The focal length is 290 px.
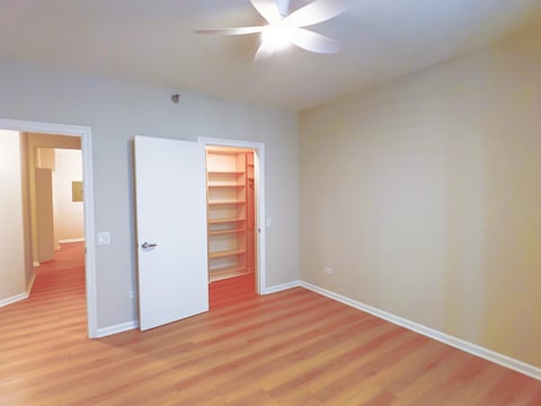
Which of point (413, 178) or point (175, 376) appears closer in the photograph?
point (175, 376)

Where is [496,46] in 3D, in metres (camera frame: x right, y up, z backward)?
(1.88, 1.31, -2.53)

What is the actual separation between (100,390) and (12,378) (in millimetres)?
795

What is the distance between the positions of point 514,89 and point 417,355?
2.40 metres

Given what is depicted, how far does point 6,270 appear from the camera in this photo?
3.71 meters

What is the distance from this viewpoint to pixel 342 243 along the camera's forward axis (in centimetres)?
393

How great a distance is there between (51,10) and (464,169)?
3525mm

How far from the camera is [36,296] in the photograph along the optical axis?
3.97 m

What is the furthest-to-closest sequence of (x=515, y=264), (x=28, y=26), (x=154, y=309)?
(x=154, y=309)
(x=515, y=264)
(x=28, y=26)

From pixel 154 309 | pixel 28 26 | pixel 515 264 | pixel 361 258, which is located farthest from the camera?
pixel 361 258

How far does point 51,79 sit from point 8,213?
2.45 meters

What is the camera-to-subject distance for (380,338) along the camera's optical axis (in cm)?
297

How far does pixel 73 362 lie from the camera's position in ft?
7.89

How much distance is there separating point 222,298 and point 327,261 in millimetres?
1581

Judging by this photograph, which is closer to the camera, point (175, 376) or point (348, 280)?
point (175, 376)

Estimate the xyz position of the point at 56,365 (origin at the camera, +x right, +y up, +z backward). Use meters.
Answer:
(-1.85, -1.40, -2.35)

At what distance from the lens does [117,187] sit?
2.95m

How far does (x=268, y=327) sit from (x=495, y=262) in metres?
2.21

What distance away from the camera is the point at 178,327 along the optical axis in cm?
311

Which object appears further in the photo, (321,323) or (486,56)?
(321,323)

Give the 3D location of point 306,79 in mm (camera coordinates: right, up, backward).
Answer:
(376, 1351, -3165)

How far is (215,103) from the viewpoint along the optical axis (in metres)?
3.64

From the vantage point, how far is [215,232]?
16.9 feet
